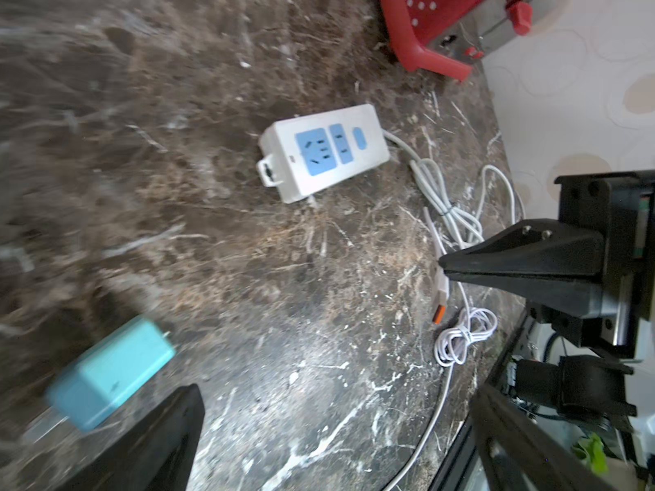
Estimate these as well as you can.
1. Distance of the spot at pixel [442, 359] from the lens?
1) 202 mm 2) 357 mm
2) 357 mm
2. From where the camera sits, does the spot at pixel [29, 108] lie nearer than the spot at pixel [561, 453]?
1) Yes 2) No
2) No
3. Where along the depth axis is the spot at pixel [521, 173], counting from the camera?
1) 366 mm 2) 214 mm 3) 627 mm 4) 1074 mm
3) 627 mm
